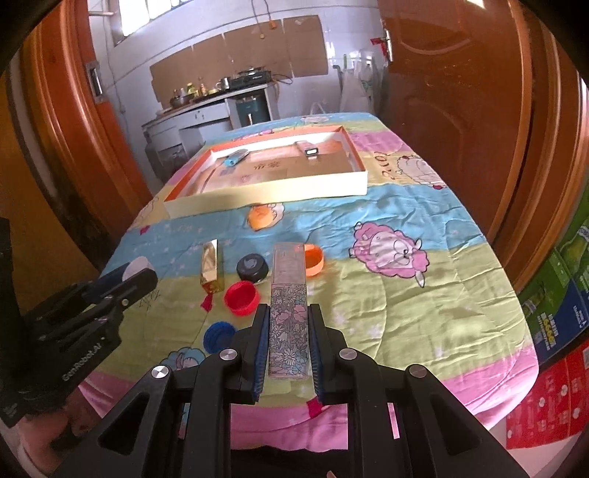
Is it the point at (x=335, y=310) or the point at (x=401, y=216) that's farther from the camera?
point at (x=401, y=216)
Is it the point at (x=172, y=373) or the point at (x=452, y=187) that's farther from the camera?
point at (x=452, y=187)
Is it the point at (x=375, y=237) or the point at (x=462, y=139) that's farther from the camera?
point at (x=462, y=139)
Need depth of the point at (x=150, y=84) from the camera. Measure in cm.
160.9
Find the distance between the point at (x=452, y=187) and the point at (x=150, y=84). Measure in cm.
280.8
